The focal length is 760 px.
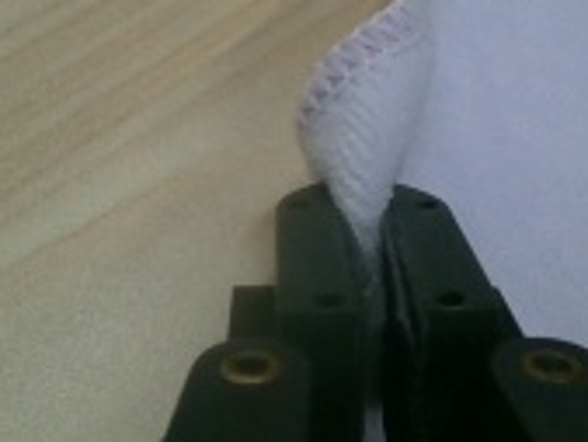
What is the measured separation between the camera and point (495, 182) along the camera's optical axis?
12.2 centimetres

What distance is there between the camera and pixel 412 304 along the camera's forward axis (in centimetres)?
8.0

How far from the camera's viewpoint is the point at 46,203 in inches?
4.51

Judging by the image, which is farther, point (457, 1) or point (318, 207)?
point (457, 1)

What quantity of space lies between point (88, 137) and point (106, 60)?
16mm

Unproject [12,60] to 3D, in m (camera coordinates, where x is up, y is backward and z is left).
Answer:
(0.027, -0.123, 0.047)

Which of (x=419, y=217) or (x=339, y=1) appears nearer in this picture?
(x=419, y=217)

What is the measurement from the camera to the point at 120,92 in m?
0.13

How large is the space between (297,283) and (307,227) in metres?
0.01

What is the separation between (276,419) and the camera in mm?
64

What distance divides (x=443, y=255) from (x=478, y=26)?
7.2 cm

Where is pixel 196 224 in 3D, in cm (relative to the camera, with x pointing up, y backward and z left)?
(0.0, -12.0, 1.5)

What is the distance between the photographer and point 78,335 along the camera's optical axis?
108 mm

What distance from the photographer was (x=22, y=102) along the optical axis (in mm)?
121

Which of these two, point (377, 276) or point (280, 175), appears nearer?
point (377, 276)

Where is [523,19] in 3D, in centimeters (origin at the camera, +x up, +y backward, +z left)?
(4.0, -14.9, -4.5)

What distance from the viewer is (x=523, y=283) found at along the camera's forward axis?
0.369 ft

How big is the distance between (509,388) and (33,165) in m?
0.08

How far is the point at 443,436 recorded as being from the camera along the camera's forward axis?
3.06 inches

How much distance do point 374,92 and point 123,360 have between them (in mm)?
53

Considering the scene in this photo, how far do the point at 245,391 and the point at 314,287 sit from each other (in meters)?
0.02
